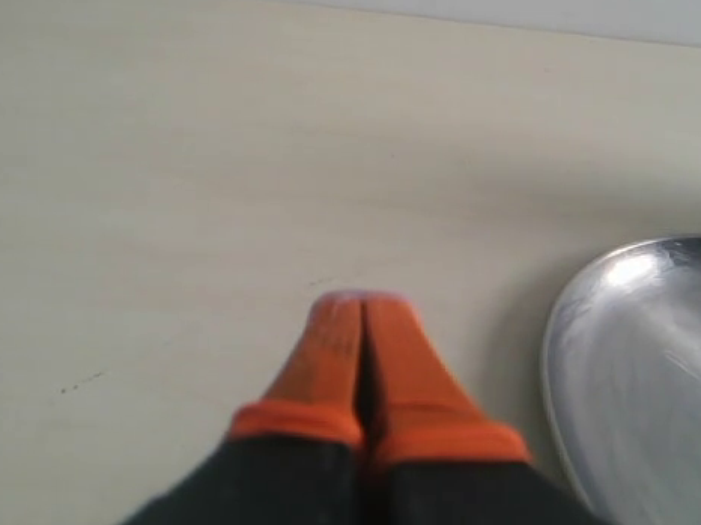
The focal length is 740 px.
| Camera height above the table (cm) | 26.9 |
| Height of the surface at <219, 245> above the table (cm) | 0.0 |
